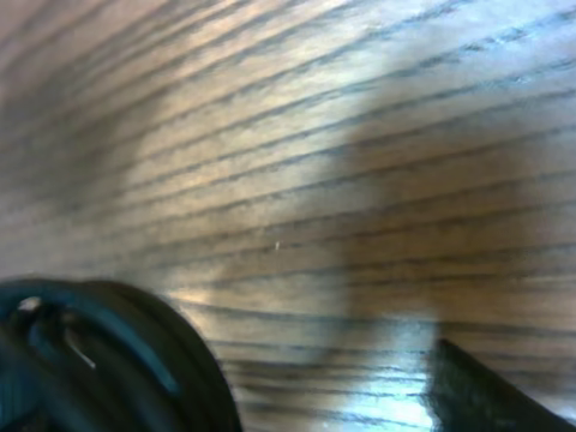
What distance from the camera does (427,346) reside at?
10.0 centimetres

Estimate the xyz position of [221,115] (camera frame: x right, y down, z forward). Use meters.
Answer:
(-0.019, -0.028, 0.111)

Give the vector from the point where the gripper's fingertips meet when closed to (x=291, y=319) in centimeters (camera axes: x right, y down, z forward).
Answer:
(-0.2, -0.4, 1.9)

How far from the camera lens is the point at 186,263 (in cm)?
12.5

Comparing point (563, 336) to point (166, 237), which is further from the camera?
point (166, 237)

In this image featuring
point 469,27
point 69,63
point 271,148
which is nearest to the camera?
point 469,27

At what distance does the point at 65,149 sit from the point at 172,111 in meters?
0.05

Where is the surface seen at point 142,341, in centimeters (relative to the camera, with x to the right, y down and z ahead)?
(-3.1, 2.7, 8.5)

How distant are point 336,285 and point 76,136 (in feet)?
0.33

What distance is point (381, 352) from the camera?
0.10m

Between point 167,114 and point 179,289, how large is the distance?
5.5cm

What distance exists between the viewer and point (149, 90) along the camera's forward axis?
119 millimetres

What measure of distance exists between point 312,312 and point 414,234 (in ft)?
0.12

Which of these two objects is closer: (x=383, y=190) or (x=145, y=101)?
(x=383, y=190)

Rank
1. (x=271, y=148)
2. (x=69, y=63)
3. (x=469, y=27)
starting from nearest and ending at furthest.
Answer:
(x=469, y=27) → (x=271, y=148) → (x=69, y=63)

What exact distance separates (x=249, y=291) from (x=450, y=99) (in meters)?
0.08

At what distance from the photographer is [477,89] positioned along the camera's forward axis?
0.278 feet

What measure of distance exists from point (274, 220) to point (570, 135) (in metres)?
0.07

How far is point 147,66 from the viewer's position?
118 millimetres

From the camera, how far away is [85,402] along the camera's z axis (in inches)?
2.45

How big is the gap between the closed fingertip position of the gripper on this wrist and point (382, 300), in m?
0.03

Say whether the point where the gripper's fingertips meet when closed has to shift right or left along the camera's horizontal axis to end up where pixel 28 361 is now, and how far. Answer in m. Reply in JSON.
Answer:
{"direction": "left", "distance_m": 0.060}

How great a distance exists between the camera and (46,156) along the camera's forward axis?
0.462 ft

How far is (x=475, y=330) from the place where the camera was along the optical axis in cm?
9.4

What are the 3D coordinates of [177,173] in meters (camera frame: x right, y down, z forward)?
(-0.034, -0.013, 0.120)

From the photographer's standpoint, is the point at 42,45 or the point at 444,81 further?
the point at 42,45

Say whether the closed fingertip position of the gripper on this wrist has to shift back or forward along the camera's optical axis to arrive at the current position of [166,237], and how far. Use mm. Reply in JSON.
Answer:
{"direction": "forward", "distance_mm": 31}
